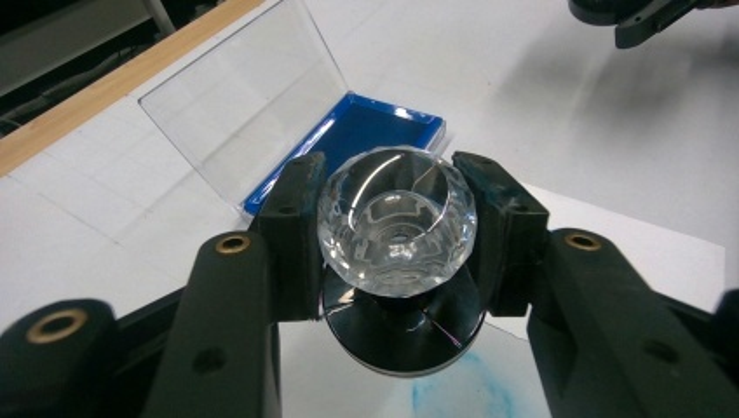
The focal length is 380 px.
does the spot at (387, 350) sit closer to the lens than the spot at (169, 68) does Yep.
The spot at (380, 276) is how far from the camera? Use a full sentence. From the lens, the spot at (380, 276) is about 8.6 cm away.
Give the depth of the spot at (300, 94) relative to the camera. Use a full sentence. Relative to the camera, the spot at (300, 94) sits at a depth of 28.1 cm.
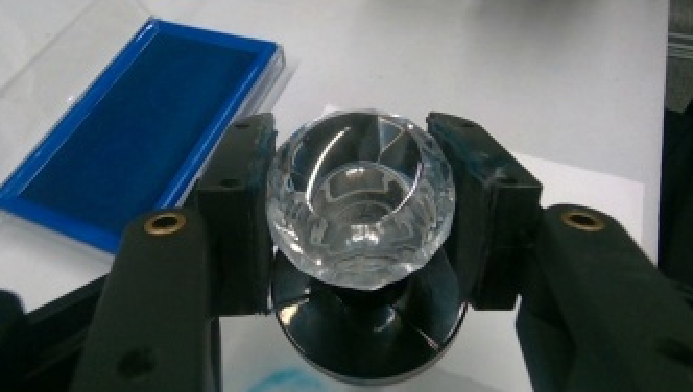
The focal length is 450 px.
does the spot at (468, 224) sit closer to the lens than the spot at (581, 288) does Nope.
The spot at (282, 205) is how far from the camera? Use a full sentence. From the lens, the spot at (282, 205) is about 9.0 cm away.
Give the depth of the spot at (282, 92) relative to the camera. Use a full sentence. Relative to the camera, the spot at (282, 92) sits at a depth of 24.1 cm.
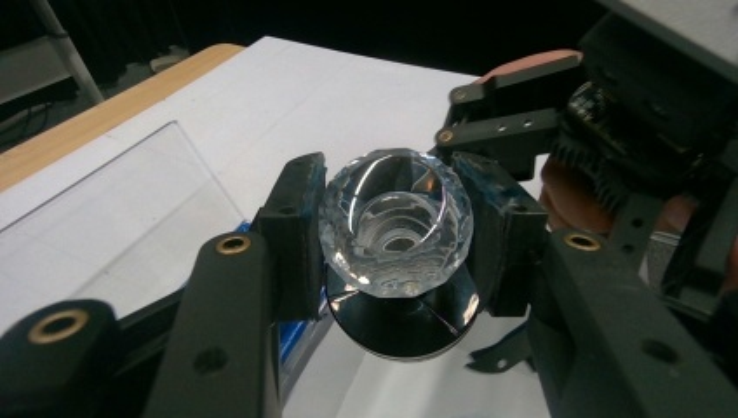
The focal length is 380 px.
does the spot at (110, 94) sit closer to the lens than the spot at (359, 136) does Nope.
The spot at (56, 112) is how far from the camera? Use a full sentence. From the lens, the spot at (56, 112) is about 160.9 cm away.
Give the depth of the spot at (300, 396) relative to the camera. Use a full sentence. Relative to the camera, the spot at (300, 396) sits at a depth of 20.3 cm.
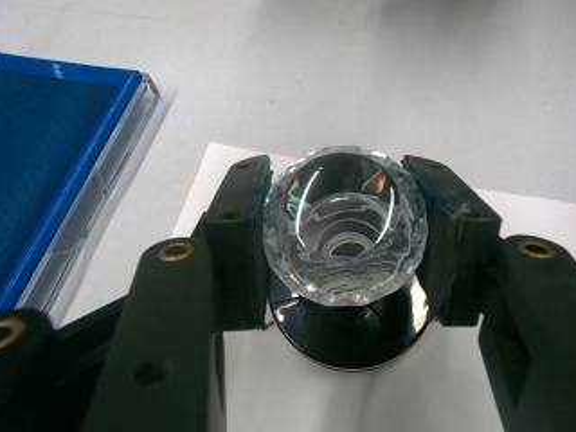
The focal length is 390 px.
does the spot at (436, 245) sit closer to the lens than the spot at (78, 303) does Yep.
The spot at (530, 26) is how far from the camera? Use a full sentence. From the lens, the spot at (530, 26) is about 17.2 cm away.
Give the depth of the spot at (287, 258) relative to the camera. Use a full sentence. Relative to the camera, the spot at (287, 258) sits at a depth of 8.7 cm.
